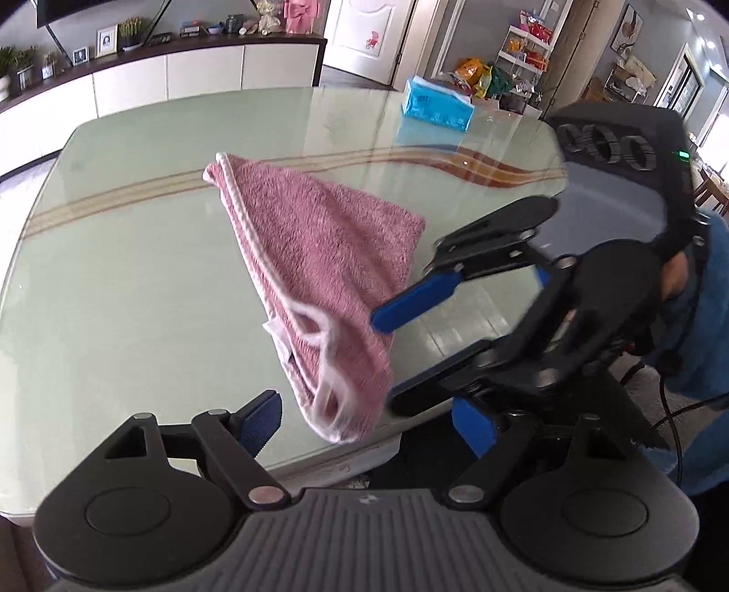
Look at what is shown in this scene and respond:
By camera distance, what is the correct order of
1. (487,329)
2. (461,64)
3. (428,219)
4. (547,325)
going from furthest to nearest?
(461,64) > (428,219) > (487,329) > (547,325)

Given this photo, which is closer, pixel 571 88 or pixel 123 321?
pixel 123 321

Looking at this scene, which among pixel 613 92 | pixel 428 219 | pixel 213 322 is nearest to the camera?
pixel 213 322

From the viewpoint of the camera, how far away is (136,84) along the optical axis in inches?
40.29

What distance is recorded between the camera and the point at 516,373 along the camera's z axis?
0.108 metres

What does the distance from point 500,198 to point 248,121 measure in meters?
0.410

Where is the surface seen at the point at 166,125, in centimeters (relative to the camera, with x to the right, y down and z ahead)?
(-32.9, -30.9, 41.6)

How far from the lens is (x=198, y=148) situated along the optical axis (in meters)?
0.383

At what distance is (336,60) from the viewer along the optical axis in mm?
2271

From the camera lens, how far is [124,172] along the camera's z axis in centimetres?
32.8

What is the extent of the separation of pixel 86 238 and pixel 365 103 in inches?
21.83

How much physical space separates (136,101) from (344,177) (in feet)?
5.089

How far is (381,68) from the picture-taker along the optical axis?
6.981 ft

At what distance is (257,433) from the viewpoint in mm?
113

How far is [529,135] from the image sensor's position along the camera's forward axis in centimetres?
76.4

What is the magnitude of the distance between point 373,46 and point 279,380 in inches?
109.34

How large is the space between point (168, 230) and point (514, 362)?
32.1 cm

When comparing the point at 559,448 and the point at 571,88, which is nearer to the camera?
the point at 559,448

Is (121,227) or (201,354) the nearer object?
(201,354)

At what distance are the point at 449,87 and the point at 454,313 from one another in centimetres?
245.4

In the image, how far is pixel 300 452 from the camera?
0.666 feet

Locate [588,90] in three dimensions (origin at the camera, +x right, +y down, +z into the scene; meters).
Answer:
(2.313, -2.372, 2.441)

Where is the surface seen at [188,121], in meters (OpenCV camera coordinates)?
(-0.292, -0.314, 0.429)
